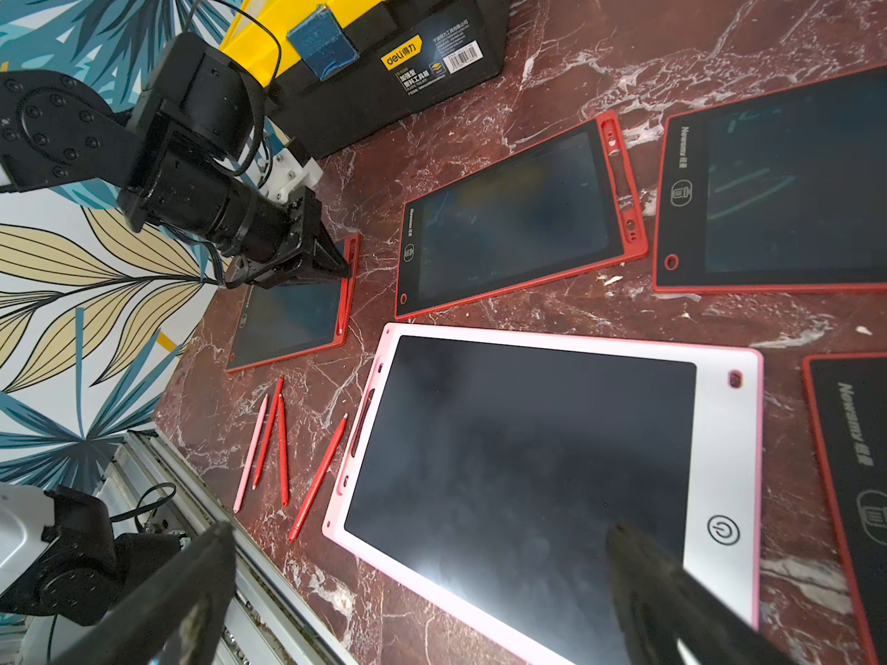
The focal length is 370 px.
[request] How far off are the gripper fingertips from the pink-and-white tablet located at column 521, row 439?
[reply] 18.5 centimetres.
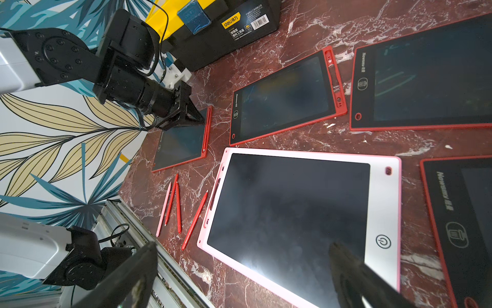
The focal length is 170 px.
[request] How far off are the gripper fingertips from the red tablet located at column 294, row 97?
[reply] 28.8 centimetres.
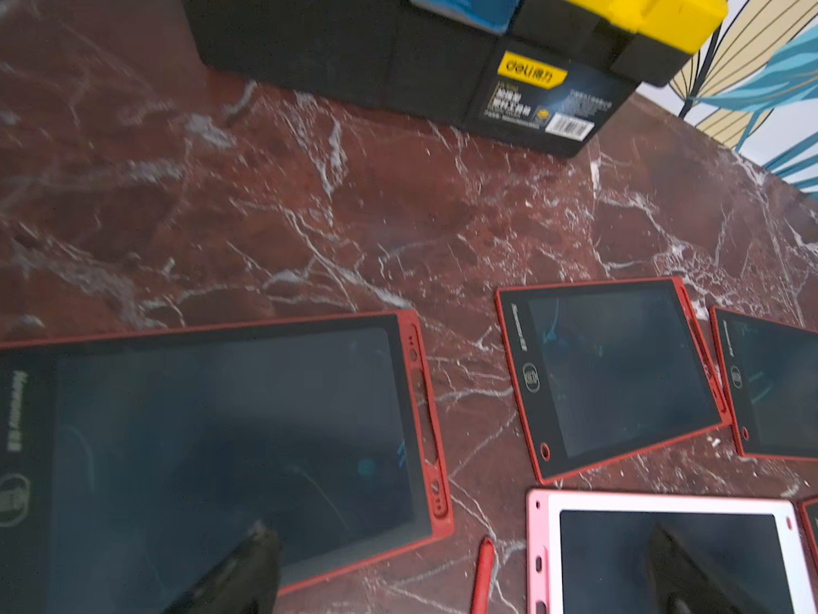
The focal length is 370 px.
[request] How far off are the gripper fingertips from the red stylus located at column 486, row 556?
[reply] 16.8 centimetres.
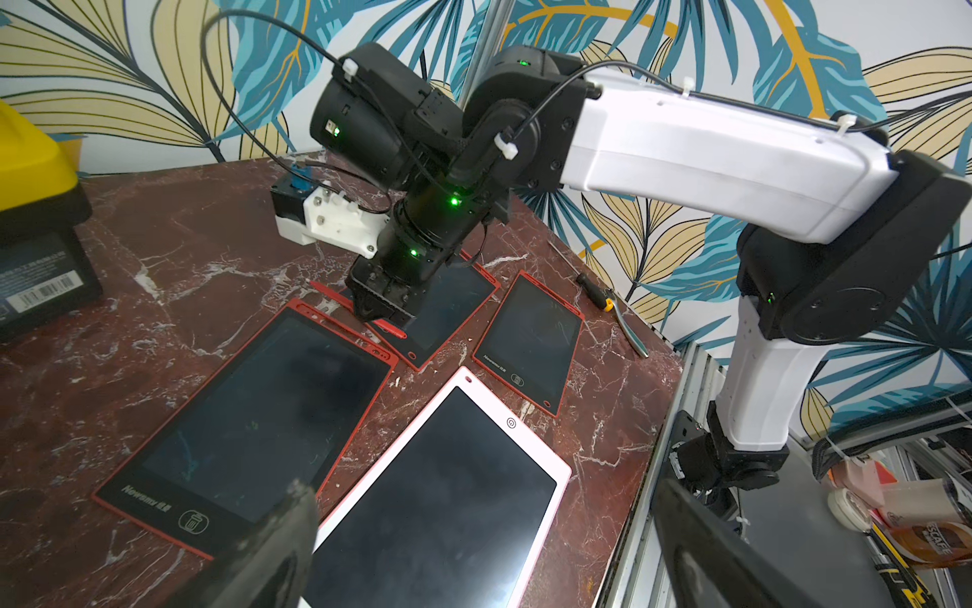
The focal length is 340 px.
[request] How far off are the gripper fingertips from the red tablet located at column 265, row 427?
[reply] 31.6 centimetres.
